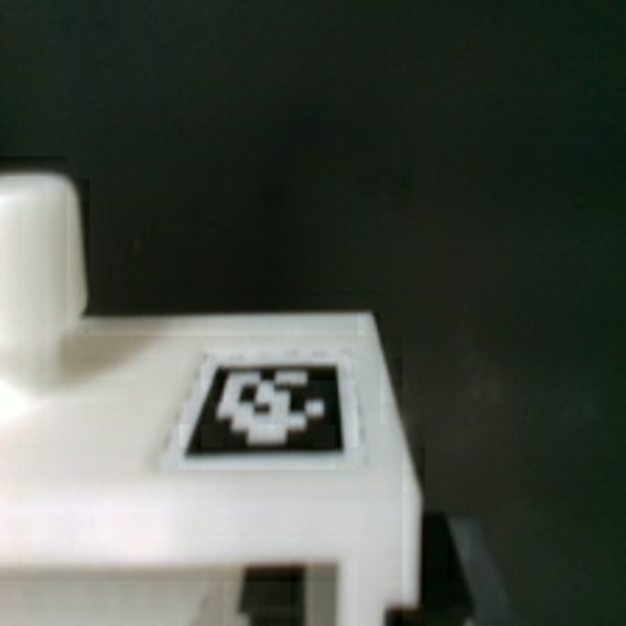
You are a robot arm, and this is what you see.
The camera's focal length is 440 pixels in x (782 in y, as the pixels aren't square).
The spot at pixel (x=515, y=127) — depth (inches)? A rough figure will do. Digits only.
5

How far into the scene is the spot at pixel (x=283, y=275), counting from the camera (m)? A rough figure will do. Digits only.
0.13

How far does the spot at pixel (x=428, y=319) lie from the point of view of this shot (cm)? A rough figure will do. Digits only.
13

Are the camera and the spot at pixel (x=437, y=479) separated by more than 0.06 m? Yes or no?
Yes.

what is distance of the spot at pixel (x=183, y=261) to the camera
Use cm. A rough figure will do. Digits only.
13

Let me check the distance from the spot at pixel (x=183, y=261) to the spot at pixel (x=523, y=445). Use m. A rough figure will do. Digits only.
0.11

